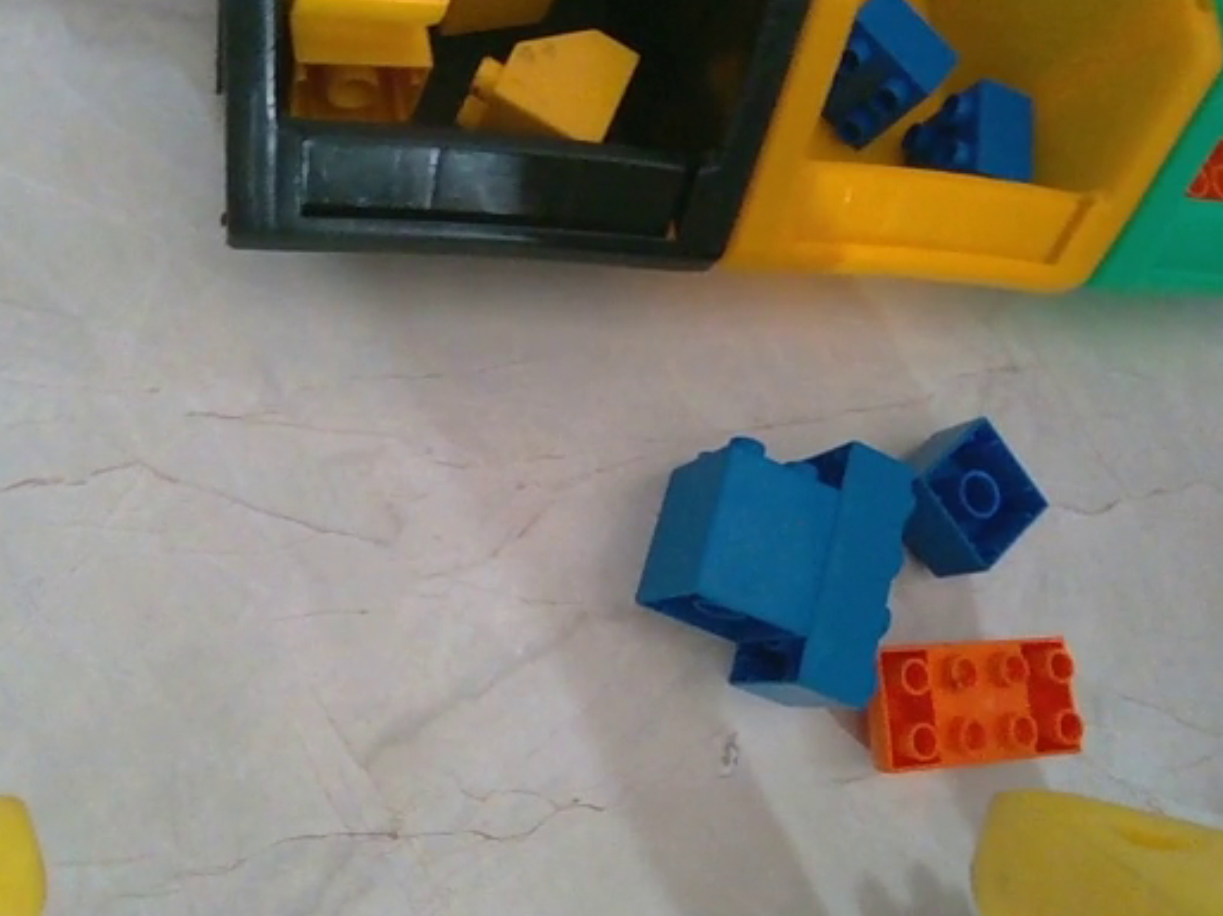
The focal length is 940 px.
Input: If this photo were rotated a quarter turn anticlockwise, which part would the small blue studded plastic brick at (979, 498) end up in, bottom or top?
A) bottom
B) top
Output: B
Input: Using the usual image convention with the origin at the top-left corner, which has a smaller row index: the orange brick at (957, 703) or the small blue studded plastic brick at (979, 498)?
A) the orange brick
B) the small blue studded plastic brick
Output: B
